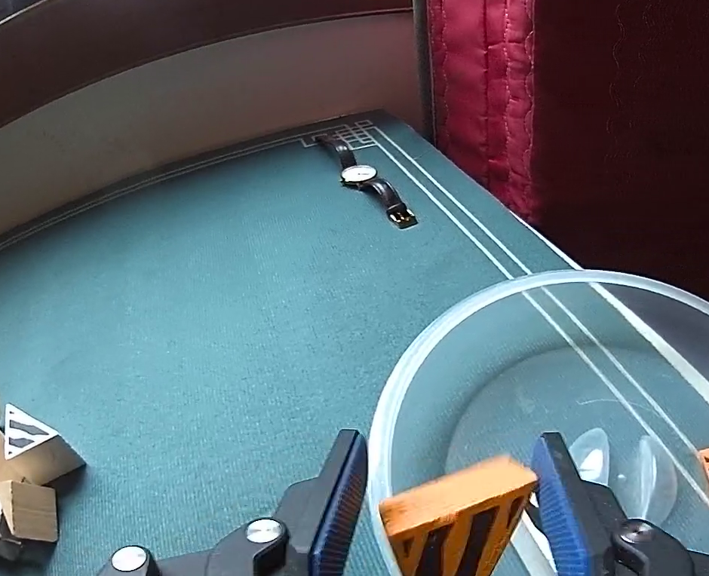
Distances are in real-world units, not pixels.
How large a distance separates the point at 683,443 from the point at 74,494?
32.6 cm

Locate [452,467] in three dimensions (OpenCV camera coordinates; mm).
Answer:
(43, 82, 197)

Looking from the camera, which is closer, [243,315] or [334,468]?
[334,468]

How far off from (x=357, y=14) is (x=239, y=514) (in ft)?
1.63

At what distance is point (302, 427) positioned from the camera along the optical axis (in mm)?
225

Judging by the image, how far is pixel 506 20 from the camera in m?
0.30

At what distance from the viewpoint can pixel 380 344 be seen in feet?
0.86

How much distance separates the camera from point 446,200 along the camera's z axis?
36.9 cm

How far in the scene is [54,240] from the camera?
0.41 metres

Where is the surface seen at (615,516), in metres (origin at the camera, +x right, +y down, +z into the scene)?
(0.048, 0.043, 0.070)

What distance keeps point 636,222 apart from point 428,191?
0.681 feet

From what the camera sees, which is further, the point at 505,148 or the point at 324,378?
the point at 505,148

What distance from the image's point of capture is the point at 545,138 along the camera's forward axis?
32.2 cm

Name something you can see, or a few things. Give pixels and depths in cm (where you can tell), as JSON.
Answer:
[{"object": "clear bowl", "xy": [597, 279]}, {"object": "green table", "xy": [182, 301], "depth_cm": 30.9}, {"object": "orange triangular block", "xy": [458, 535], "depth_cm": 8.5}, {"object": "red curtain", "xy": [597, 38], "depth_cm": 27.6}, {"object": "wristwatch", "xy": [371, 181], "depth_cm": 37.3}]

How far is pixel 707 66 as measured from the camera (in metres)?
0.30

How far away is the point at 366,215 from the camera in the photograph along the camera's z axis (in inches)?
14.24

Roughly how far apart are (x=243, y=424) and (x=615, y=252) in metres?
0.37

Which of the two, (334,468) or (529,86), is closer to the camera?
(334,468)
